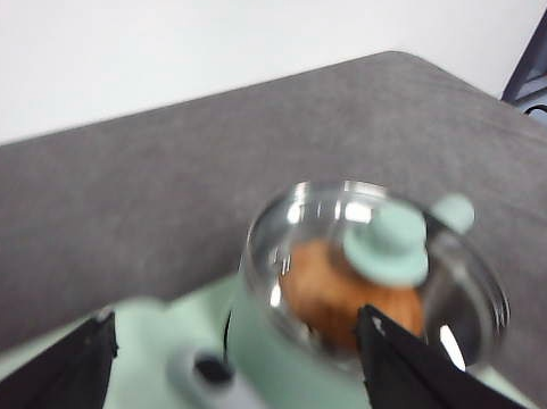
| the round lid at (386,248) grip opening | 0.043 m |
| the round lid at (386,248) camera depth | 0.281 m |
